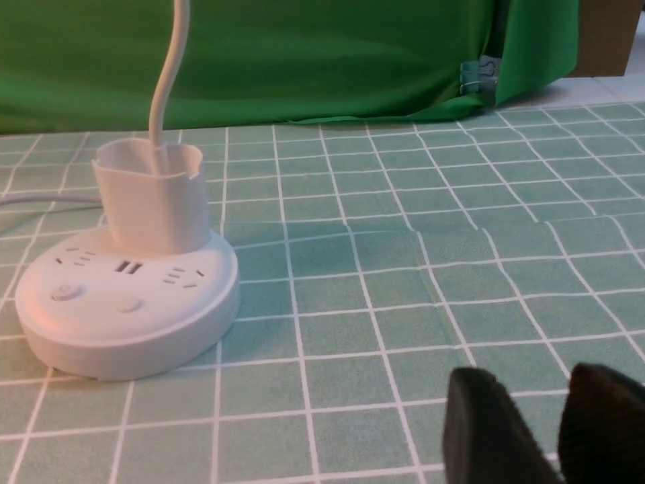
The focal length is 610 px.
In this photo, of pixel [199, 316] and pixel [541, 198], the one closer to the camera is pixel [199, 316].
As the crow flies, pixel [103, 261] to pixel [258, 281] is 4.0 inches.
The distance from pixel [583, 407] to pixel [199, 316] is 10.7 inches.
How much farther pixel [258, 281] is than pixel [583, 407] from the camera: 12.6 inches.
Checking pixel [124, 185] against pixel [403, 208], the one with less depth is pixel [124, 185].
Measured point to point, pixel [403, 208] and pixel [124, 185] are 8.9 inches apart.
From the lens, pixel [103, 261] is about 15.1 inches away.
